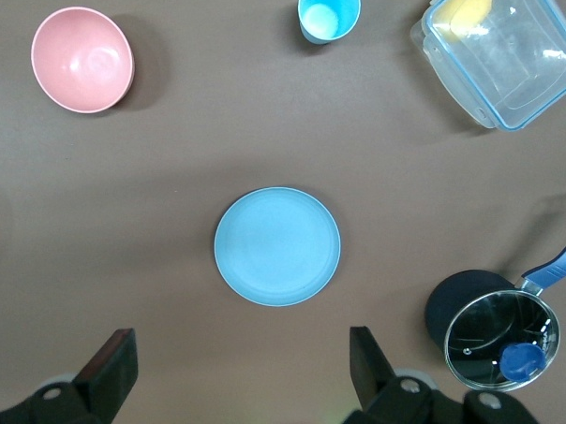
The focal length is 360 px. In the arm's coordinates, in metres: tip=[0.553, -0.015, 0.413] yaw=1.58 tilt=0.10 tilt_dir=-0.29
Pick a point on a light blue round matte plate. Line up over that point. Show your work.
Light blue round matte plate: at (277, 241)
Going straight down, the gripper lands at: (266, 182)
Offset right in the picture ≈ 0.018 m
Offset up in the picture ≈ -0.098 m
Picture right, in the arm's axes = (cos(yaw), sin(yaw)) = (cos(1.58), sin(1.58)) = (-0.009, 1.000)
Picture up, in the arm's axes = (-sin(yaw), cos(yaw)) = (-1.000, -0.009)
Move = offset right × picture right + offset up × picture up = 0.018 × (-0.009, 1.000) + (-0.098) × (-1.000, -0.009) = (0.098, 0.019) m
Goal = tip + move = (0.553, -0.015) + (0.098, 0.019) = (0.651, 0.004) m
Length of the move = √(0.098² + 0.019²) = 0.100 m
Lined up before the move (within 0.02 m)? 0.100 ≥ 0.02, so no
